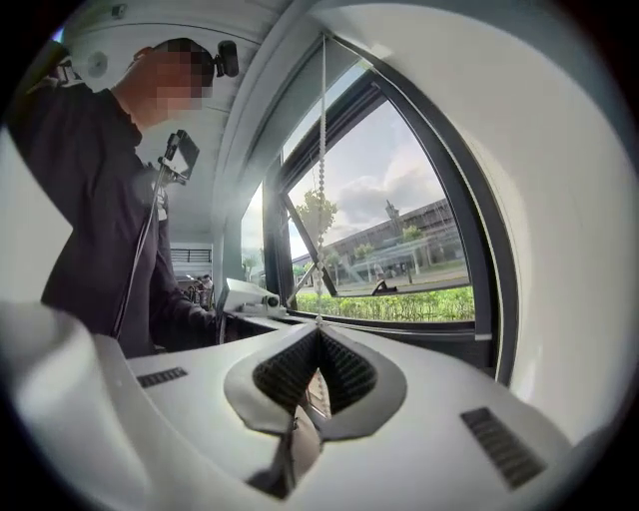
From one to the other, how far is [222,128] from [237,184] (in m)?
0.704

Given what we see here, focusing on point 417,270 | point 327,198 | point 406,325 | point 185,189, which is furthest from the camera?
point 185,189

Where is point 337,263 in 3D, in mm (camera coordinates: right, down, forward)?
(104, 59, 844)

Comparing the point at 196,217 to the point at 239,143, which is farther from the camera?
the point at 196,217

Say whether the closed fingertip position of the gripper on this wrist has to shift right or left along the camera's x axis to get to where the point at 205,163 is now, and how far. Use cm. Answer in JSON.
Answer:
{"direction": "left", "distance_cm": 157.2}

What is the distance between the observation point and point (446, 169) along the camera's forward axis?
22.5 cm

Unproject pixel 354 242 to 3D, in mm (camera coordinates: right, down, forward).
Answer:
(175, -57, 731)

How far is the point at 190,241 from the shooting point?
336.0cm

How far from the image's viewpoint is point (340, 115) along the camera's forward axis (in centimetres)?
45.5

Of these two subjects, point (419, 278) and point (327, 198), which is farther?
point (327, 198)

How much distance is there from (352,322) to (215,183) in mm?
2529

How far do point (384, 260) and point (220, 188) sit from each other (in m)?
2.402

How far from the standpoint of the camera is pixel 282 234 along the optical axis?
0.883 metres

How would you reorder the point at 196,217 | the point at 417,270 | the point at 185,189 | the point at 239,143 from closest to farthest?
1. the point at 417,270
2. the point at 239,143
3. the point at 185,189
4. the point at 196,217

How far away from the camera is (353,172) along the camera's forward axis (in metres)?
0.598

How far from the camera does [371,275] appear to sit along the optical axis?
28.32 inches

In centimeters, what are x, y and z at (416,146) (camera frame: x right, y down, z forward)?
(33.7, -37.2, 40.4)

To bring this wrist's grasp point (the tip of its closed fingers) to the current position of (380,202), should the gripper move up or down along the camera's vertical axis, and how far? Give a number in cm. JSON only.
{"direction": "up", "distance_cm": 26.3}

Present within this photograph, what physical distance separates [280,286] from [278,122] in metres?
1.111

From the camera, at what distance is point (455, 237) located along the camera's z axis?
42.7cm

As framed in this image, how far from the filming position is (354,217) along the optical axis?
0.674m

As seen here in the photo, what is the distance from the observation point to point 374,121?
457 millimetres

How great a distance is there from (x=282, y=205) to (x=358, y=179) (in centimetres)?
52.3

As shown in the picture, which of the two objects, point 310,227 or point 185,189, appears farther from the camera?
point 185,189

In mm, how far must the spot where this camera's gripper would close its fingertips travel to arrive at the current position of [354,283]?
733

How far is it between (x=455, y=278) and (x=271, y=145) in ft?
4.249

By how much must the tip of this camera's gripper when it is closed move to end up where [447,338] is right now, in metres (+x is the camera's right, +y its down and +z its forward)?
(0.254, 0.111, 0.109)
